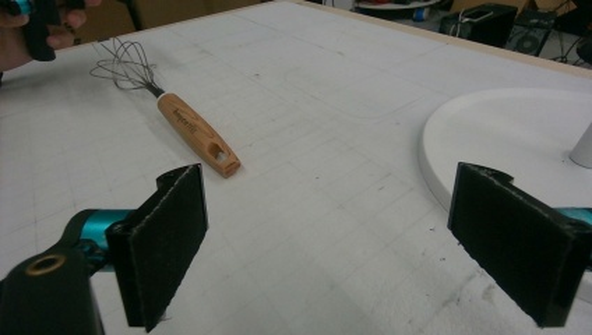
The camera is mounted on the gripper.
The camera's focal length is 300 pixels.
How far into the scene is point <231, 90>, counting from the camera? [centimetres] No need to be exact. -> The camera is 34 centimetres from point <231, 90>.
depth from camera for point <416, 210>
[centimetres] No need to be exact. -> 19 centimetres or so.
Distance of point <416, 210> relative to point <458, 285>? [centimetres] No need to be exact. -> Somewhere around 5 centimetres.
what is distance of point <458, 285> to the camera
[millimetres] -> Depth: 152 millimetres.
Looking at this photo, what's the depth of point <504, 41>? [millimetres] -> Looks like 1459 millimetres.
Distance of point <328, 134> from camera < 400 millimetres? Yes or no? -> Yes.
